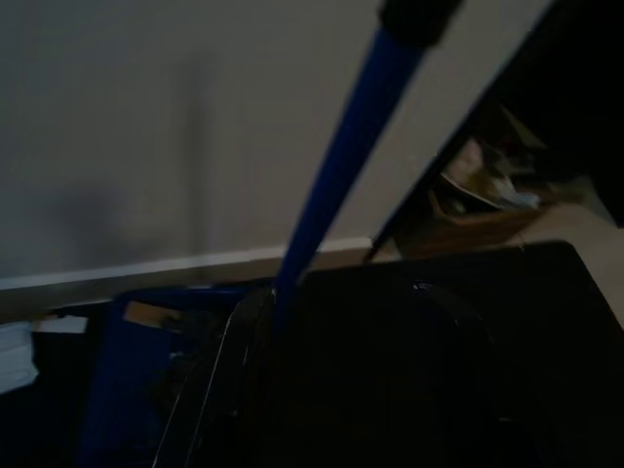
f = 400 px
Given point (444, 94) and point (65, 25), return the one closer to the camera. point (65, 25)
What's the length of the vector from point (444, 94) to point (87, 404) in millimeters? 640mm
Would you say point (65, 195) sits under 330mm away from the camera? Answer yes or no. no
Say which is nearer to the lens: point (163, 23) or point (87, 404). point (163, 23)
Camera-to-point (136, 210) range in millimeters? 501mm
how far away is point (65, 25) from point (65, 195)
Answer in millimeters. 207mm
